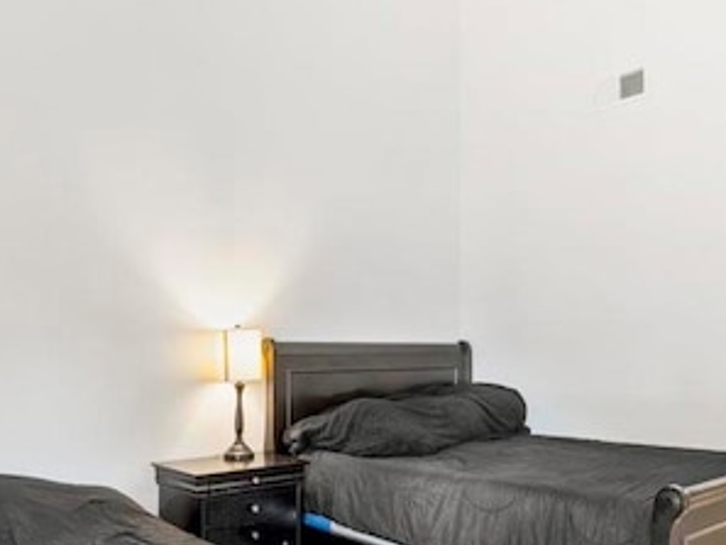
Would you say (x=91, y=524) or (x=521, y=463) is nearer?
(x=91, y=524)

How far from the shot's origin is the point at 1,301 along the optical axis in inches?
116

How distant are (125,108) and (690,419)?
10.3 feet

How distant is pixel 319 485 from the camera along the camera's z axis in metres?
3.49

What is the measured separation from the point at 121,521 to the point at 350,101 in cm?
284

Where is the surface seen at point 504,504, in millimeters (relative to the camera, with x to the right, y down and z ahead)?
(527, 871, 2758)

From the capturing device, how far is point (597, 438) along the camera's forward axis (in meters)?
4.25

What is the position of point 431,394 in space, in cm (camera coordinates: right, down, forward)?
(39, 71, 429)

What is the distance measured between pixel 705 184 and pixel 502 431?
1.64 meters

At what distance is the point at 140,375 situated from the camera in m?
3.38

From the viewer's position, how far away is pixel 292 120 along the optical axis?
417cm

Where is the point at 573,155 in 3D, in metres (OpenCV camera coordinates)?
(1.21, -0.66, 4.54)

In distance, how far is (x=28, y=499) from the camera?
2.42 m

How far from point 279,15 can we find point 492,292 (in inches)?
81.2

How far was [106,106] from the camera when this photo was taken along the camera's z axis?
11.1 ft

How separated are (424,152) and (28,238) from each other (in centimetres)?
262

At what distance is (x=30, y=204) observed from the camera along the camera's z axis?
10.1 ft

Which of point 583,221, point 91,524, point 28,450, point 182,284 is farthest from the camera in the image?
point 583,221

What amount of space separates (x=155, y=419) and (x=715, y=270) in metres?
2.85

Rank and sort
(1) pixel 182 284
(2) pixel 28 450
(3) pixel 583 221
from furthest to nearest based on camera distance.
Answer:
1. (3) pixel 583 221
2. (1) pixel 182 284
3. (2) pixel 28 450

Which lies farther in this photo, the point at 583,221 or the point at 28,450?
the point at 583,221

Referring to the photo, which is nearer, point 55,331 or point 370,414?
point 55,331

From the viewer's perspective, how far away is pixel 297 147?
418 cm
